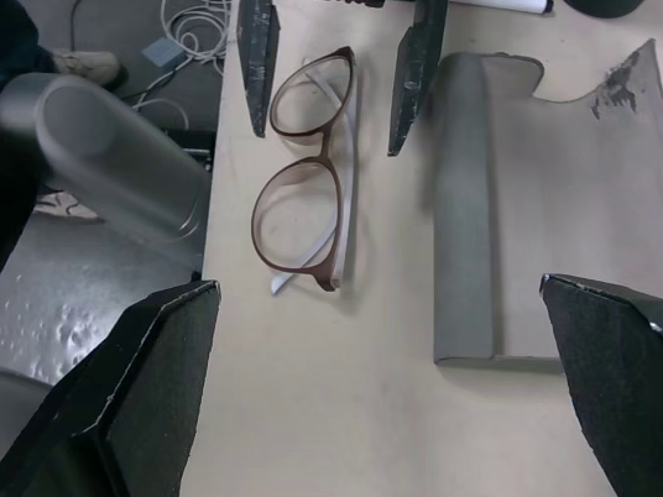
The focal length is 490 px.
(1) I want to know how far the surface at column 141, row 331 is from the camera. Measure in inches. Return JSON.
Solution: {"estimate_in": 2.8}
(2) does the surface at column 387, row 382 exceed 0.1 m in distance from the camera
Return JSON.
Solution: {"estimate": true}
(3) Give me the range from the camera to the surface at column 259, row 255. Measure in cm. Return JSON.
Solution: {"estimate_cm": 22.2}
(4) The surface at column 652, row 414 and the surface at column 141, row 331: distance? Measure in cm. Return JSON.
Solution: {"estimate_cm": 7.4}
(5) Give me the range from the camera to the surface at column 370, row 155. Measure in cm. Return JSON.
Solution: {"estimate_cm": 24.6}
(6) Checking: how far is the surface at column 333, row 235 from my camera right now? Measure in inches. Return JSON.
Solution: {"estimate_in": 9.0}
